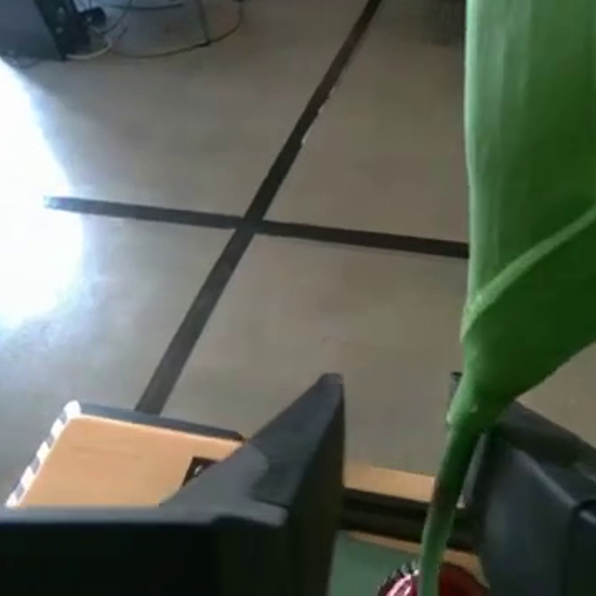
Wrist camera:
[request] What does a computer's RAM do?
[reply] It temporarily holds the data and programs the computer is using so they can be reached quickly.
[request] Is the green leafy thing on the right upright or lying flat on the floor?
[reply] Upright
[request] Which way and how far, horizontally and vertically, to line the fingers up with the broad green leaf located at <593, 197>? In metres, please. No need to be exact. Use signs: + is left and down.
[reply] [-0.02, -0.04]
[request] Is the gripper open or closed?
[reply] Open
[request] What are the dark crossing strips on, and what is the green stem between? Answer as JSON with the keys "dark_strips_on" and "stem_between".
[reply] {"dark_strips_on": "the floor", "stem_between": "the gripper's fingers"}
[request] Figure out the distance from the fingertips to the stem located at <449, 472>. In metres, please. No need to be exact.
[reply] 0.02
